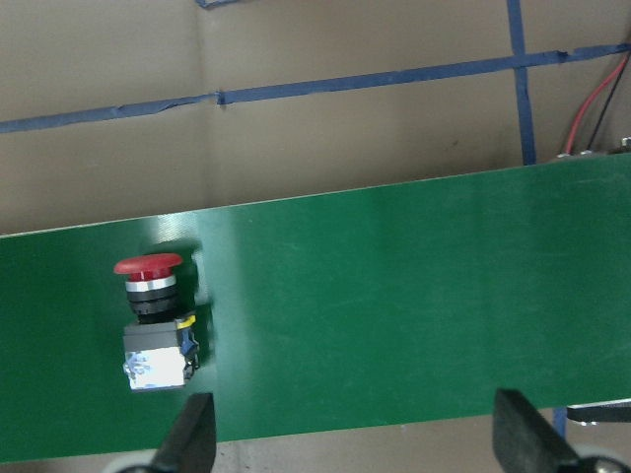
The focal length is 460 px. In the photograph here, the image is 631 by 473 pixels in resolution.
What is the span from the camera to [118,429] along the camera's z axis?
30.0 cm

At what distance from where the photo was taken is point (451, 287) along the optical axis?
289 millimetres

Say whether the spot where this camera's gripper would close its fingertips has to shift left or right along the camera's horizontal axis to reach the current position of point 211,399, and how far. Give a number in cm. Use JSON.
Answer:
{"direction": "left", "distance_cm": 4.4}

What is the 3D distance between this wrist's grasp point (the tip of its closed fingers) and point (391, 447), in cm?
23.1

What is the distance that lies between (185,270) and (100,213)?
0.398 ft

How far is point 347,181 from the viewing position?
0.360 metres

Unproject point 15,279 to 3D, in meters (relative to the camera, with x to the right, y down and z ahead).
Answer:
(-0.201, 0.029, 0.304)

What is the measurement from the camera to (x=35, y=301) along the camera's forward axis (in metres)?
0.304

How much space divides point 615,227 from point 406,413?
17.4 centimetres

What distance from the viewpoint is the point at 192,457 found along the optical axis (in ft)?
0.398

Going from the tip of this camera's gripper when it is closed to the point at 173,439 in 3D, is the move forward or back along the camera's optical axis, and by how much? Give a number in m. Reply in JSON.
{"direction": "back", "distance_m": 0.044}

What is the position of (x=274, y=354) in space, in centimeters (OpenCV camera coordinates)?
(-2.8, 7.6, 29.5)

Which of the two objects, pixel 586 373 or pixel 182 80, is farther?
pixel 182 80

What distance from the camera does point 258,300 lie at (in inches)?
11.66

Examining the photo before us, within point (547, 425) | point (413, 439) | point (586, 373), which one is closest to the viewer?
point (547, 425)

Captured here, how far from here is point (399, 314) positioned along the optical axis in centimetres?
29.0

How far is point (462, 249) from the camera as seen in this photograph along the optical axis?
28.9 centimetres

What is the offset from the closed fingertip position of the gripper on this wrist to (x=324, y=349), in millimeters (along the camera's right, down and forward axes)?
(-7, 14, 133)

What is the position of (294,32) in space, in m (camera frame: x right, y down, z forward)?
(-0.018, -0.161, 0.362)

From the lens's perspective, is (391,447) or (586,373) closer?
(586,373)

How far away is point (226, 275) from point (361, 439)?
175 millimetres

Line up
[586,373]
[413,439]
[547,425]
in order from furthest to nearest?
[413,439], [586,373], [547,425]

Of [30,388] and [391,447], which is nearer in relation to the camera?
[30,388]

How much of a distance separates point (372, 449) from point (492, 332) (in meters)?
0.146

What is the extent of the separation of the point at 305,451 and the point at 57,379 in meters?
0.189

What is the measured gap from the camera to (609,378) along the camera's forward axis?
0.282 metres

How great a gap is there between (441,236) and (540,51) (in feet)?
0.594
